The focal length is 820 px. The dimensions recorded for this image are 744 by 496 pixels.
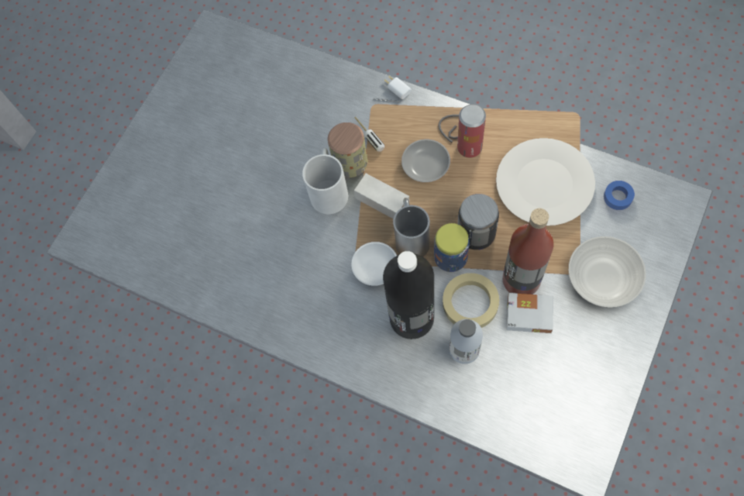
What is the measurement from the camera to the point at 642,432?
233.8cm

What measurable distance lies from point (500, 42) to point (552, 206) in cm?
135.3

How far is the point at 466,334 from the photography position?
1.446m

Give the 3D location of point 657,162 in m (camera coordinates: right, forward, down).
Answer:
(0.923, 2.656, -0.277)

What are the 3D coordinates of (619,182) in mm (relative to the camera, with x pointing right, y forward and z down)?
(505, 1675, -133)

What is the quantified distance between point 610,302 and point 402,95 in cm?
62.4

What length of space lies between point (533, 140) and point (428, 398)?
1.928 feet

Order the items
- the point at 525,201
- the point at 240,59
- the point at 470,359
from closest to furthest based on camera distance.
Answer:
the point at 470,359, the point at 525,201, the point at 240,59

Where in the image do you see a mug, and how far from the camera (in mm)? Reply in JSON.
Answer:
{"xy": [323, 178], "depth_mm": 1729}

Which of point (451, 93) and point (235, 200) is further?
point (451, 93)

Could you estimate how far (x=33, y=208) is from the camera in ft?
9.023

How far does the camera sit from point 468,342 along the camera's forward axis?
1.469m

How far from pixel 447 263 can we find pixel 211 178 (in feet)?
1.803

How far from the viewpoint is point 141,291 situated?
5.503 feet

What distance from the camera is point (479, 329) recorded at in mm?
1482

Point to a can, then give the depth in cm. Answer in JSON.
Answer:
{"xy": [471, 130], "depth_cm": 163.1}

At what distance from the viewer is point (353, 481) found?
7.683ft

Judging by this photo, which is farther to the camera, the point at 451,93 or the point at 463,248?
the point at 451,93

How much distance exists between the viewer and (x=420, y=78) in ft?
9.313
